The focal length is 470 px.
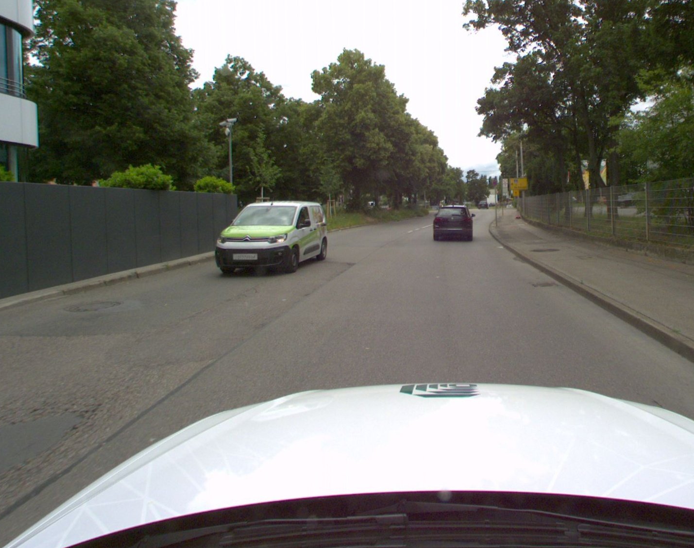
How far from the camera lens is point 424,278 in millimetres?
10166

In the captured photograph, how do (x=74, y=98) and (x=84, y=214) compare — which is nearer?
(x=84, y=214)

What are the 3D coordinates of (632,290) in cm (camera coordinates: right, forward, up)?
(451, 687, -30)

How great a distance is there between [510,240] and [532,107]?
5968mm

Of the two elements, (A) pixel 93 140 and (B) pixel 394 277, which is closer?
(B) pixel 394 277

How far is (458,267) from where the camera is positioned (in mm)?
11654

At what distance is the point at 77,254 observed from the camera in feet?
34.8

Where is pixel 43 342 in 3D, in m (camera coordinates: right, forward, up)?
(-3.51, 6.59, -0.75)

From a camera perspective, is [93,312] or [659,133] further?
[659,133]

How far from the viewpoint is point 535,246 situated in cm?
1480

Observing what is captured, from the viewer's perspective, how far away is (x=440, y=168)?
6371 centimetres

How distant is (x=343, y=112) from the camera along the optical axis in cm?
3918

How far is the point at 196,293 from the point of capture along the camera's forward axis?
933cm

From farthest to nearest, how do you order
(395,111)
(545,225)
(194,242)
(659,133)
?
(395,111)
(545,225)
(194,242)
(659,133)

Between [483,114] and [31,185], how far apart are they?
17956 mm

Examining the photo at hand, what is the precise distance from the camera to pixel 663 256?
9.67 metres

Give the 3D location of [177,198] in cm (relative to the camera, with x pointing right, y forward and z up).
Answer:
(-457, 1408, 216)

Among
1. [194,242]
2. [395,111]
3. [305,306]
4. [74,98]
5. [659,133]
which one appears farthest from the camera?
[395,111]

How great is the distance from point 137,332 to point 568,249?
38.1ft

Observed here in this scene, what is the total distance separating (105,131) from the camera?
25.1m

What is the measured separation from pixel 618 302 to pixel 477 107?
17.2 meters

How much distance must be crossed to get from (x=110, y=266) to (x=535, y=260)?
984cm

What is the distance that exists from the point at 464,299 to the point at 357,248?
1032 cm
